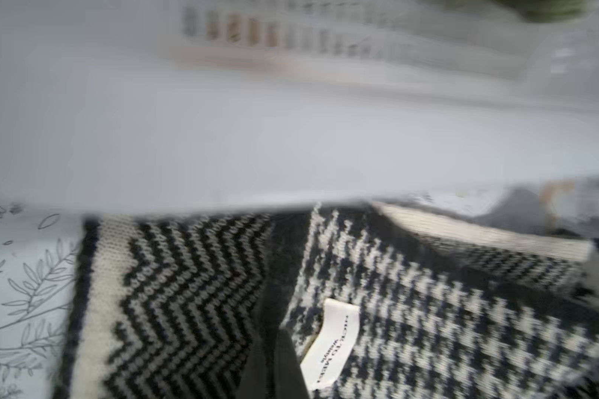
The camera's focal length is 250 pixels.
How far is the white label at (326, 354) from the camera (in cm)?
13.7
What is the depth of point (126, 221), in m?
0.124
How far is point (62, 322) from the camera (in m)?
0.118
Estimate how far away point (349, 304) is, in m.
0.143
